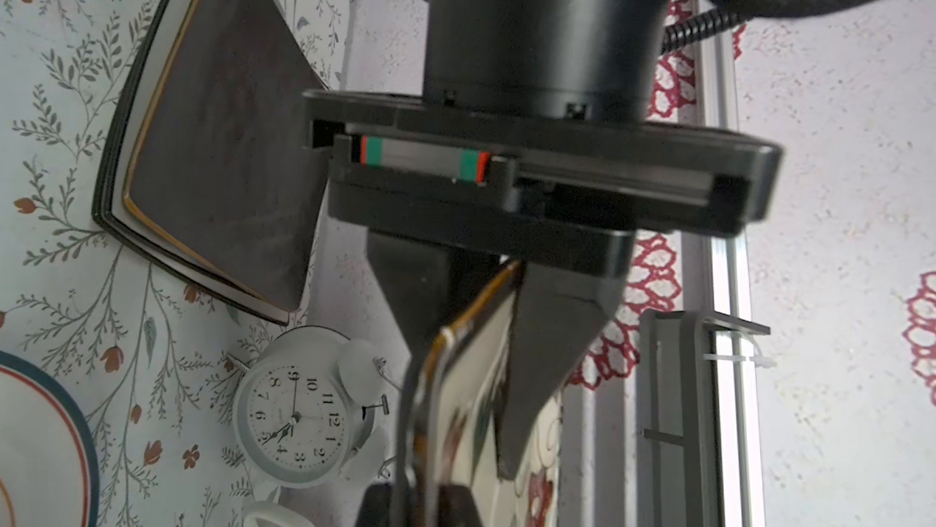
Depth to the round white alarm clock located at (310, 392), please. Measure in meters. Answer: ~0.396 m
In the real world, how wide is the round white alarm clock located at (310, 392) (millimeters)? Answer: ~134 mm
